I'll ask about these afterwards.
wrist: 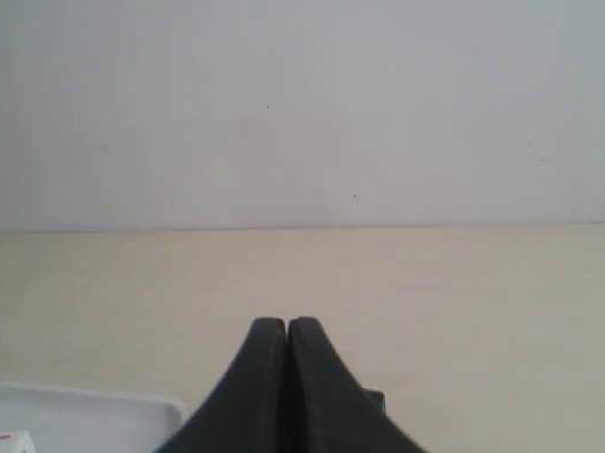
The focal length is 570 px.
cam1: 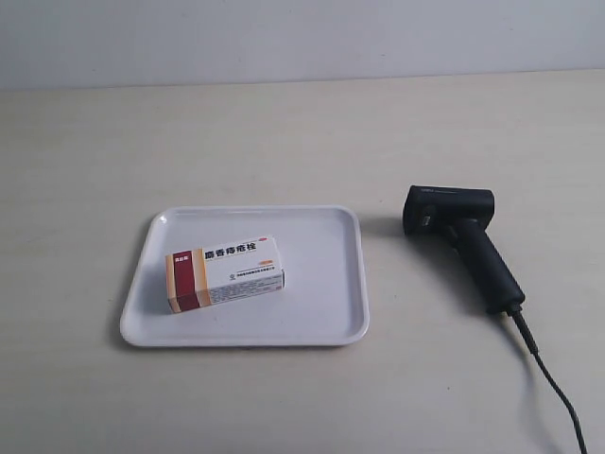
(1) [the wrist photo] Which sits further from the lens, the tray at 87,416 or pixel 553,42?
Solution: Pixel 553,42 is more distant.
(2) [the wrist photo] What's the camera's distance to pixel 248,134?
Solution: It's about 64.2 cm away.
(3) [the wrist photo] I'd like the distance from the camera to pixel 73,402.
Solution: Depth: 46.7 cm.
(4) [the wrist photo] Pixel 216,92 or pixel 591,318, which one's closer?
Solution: Pixel 591,318 is nearer.
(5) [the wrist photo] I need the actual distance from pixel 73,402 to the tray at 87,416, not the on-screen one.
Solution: Estimated: 2.2 cm.
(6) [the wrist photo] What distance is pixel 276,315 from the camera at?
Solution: Pixel 276,315 sits about 54.6 cm away.
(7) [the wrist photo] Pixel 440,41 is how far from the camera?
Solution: I'd say 55.4 cm.
